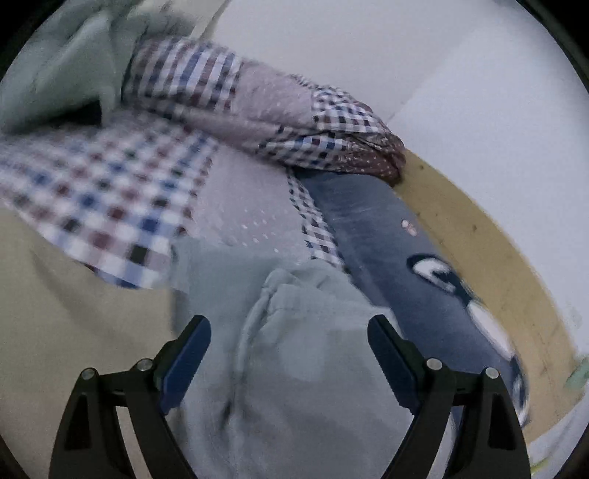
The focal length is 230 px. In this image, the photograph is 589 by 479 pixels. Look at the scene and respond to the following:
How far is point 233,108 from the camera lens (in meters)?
0.481

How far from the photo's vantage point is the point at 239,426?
0.427 ft

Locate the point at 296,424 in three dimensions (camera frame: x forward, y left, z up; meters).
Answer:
(0.138, -0.005, -0.129)

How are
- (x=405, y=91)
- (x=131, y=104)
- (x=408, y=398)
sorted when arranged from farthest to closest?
(x=405, y=91), (x=131, y=104), (x=408, y=398)

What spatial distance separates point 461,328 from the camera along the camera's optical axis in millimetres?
282

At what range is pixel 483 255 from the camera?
49.0 cm

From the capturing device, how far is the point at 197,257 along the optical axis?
19.0 cm

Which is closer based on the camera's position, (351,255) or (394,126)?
(351,255)

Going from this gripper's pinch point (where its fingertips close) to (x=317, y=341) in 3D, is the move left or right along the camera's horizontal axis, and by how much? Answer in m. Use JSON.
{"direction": "right", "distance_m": 0.025}

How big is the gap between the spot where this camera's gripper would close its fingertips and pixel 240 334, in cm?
7.3

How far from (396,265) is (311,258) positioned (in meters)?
0.175

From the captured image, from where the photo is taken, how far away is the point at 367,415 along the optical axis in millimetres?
158

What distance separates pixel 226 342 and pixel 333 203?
563 millimetres

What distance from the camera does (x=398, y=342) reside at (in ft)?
0.268

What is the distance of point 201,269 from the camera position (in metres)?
0.186

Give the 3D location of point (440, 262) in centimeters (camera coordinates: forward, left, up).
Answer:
(44.0, -34.6, -1.5)

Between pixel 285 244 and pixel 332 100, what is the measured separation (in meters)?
0.533

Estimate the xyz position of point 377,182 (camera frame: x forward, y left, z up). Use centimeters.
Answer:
(71.9, -30.4, 25.4)

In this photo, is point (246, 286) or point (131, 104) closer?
point (246, 286)

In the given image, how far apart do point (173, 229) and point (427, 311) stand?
41.2 centimetres

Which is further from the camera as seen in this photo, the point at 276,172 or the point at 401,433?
the point at 276,172

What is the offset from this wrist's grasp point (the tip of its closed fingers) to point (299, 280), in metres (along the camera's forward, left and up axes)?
(0.084, -0.008, 0.013)

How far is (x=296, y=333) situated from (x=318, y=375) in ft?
0.147

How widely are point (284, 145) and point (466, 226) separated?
62.2 centimetres

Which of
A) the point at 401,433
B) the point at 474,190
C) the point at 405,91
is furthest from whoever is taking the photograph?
the point at 405,91

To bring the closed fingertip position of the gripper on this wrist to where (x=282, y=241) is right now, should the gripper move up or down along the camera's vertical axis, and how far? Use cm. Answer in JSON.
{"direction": "up", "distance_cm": 6.2}

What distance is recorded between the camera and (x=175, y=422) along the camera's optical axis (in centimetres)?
11.9
